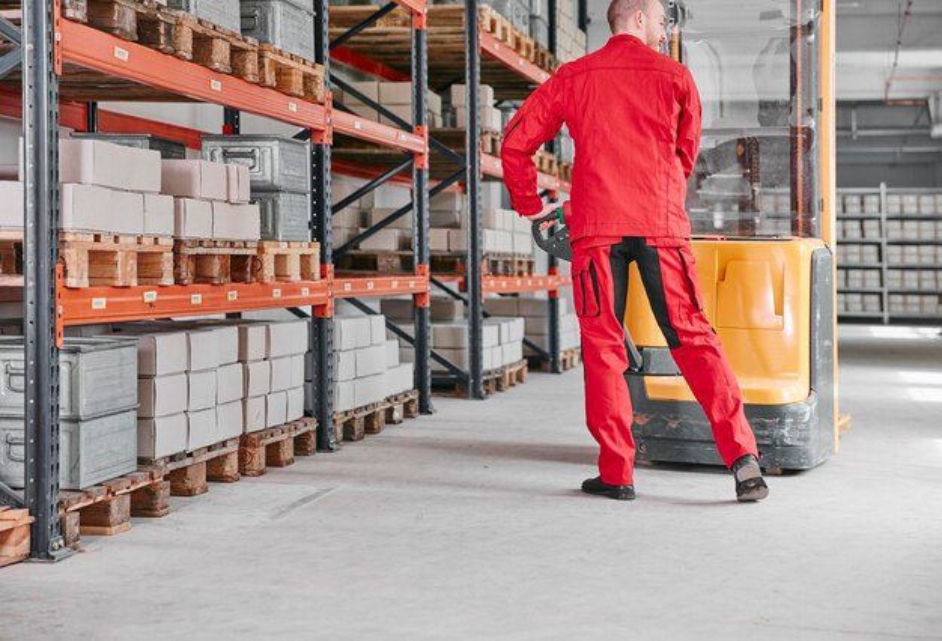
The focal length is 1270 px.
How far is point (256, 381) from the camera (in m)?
6.916
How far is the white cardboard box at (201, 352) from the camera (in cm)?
632.0
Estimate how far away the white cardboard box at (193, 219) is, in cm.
609.2
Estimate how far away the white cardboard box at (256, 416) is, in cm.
691.0
